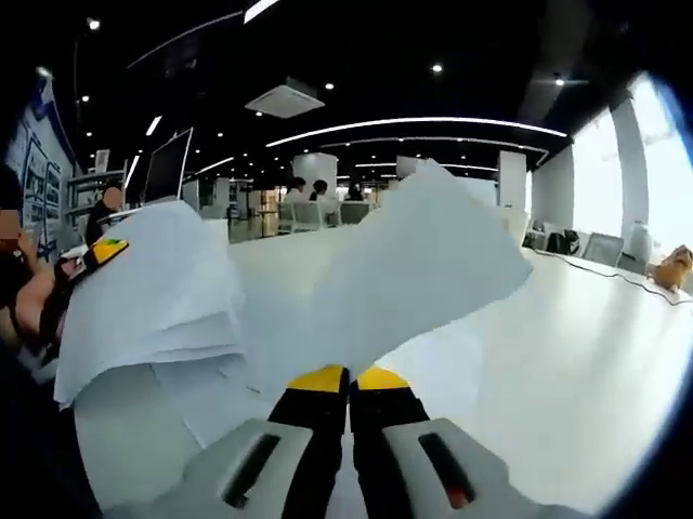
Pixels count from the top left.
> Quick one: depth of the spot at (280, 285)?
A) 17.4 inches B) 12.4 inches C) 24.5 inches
B
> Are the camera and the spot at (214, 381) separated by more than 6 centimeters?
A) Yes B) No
A
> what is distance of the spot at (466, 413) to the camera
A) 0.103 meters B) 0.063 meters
A
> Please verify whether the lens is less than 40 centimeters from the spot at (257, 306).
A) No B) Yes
B
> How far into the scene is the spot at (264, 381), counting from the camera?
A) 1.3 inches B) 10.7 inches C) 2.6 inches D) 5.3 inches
D
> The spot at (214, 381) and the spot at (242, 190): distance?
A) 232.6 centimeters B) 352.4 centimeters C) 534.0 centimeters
C
